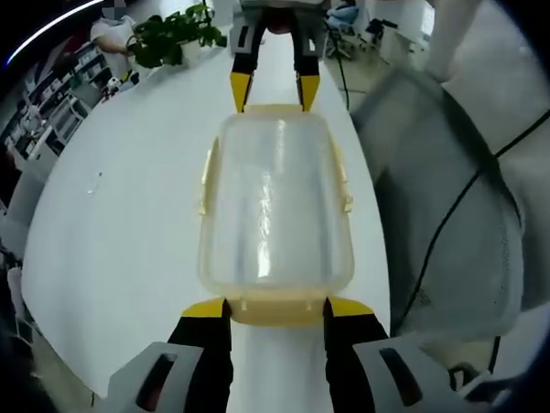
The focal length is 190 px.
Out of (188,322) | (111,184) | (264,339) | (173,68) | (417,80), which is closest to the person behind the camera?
(188,322)

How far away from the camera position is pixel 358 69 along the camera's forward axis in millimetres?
2198

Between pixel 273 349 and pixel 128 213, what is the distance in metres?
0.32

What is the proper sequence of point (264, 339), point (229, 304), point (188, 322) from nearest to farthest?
point (188, 322), point (229, 304), point (264, 339)

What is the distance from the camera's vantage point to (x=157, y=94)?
487mm

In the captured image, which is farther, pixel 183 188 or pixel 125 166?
pixel 125 166

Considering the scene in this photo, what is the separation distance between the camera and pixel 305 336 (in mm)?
188

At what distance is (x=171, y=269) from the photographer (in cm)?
23.0

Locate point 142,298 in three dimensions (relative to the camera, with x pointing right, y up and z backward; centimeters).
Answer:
(-19.2, -13.3, -20.9)

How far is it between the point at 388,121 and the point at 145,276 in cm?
49.0

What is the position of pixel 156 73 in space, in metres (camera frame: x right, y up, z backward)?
(-0.553, 0.624, -0.622)

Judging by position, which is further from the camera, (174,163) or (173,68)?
(173,68)

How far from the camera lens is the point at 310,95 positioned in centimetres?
18.1

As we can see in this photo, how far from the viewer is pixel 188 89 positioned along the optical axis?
469mm

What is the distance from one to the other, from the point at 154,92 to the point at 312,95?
0.65 metres

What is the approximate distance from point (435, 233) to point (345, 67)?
3.03m

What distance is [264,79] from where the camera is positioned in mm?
455

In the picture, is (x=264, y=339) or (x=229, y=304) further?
(x=264, y=339)

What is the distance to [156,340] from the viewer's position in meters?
0.18

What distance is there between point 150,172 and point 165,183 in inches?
2.21

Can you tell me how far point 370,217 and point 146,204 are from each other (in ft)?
1.17

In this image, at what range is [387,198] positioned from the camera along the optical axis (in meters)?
0.30

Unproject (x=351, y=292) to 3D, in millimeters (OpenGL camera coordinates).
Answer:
(95, -106, -209)
